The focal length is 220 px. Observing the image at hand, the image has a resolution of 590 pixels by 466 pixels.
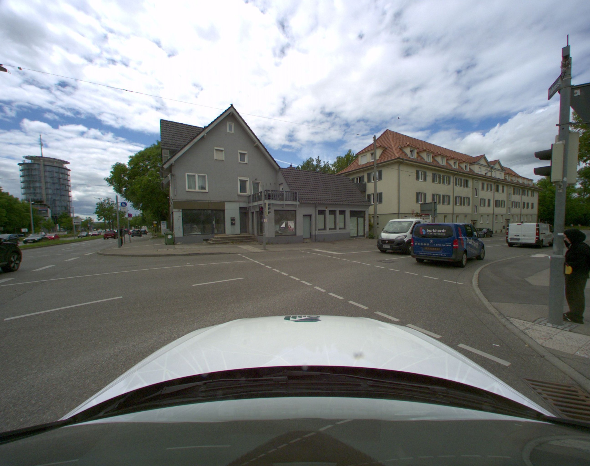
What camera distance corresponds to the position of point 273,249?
49.2 feet

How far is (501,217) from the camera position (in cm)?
4397

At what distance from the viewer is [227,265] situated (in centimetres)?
909

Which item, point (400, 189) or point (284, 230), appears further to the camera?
point (400, 189)

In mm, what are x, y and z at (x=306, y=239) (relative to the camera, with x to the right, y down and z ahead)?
(709, 679, 19989)

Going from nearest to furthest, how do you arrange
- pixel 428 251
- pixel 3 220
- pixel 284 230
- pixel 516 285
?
pixel 516 285 → pixel 428 251 → pixel 284 230 → pixel 3 220

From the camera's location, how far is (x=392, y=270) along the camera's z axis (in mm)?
8370

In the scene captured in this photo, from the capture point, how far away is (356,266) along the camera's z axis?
9040 millimetres

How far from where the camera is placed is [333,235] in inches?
841

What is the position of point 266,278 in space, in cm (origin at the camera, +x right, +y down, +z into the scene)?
(-102, 145, 688)

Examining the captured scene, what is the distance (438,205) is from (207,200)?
98.8 feet

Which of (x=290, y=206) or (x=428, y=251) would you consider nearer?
(x=428, y=251)

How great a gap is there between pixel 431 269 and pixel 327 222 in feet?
41.5

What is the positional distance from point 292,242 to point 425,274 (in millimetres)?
12230

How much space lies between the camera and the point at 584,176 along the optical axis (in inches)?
662

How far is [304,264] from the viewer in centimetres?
950

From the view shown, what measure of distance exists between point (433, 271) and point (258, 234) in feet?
48.5

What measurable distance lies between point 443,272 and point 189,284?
28.2 feet

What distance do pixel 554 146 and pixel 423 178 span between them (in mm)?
29003

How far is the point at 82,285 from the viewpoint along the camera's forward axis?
600 cm

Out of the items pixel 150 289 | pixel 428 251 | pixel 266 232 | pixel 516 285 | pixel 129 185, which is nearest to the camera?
pixel 150 289

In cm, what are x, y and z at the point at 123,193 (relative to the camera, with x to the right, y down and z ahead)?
(-2450, -520, 3075)
